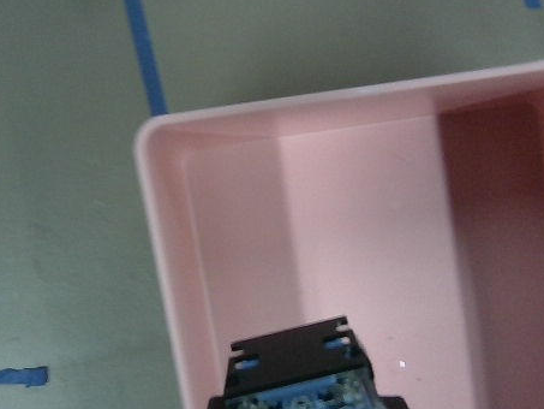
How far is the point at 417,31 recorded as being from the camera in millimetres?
340

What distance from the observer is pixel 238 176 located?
33.4 cm

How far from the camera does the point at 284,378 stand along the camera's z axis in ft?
0.401

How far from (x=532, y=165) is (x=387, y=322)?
0.131 m

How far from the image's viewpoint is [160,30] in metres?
0.330

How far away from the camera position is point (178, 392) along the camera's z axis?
34.0cm

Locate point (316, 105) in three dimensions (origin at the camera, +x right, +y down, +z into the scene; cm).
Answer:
(1.9, -4.3, 24.7)

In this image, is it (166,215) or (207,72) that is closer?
(166,215)

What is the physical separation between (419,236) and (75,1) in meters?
0.247

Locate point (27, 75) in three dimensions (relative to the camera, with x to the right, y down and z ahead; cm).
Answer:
(-14.3, -7.5, 32.6)

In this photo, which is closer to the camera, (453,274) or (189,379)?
(189,379)

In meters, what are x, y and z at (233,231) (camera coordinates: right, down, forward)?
(-0.023, 0.016, 0.335)

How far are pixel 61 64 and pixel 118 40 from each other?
3.6 cm

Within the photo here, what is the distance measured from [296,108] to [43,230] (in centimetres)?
17.9

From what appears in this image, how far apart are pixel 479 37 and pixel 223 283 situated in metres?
0.214

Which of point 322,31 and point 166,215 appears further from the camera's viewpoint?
point 322,31

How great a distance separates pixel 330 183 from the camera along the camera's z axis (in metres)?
0.338

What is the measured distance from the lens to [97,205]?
332mm

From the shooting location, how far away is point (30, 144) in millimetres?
328

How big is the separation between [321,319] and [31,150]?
0.200 metres

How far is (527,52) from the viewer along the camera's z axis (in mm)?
345
